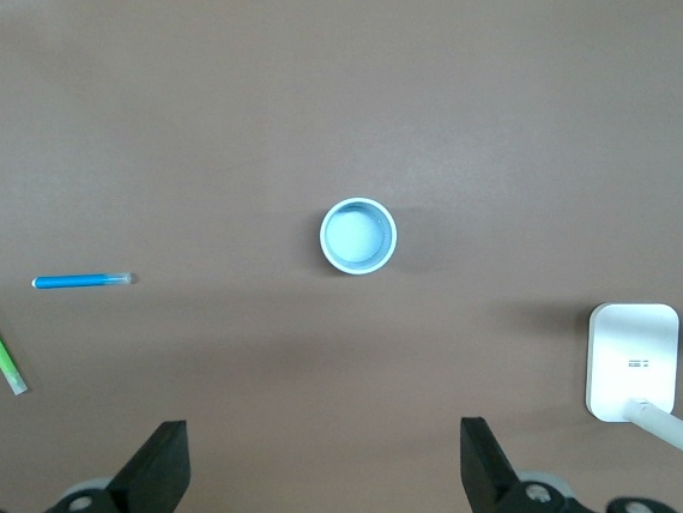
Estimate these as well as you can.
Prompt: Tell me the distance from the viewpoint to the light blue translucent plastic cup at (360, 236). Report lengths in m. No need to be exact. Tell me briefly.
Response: The light blue translucent plastic cup at (360, 236) sits about 0.63 m away.

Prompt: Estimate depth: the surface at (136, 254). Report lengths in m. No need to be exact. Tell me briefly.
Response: The surface at (136, 254) sits about 0.65 m away.

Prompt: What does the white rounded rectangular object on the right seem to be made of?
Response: Smooth white plastic

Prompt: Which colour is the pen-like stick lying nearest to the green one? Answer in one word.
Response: Blue

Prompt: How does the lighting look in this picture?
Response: The lighting is soft and fairly even, with faint shadows around the objects.

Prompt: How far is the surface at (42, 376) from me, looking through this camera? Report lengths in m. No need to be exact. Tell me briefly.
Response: The depth is 0.66 m.

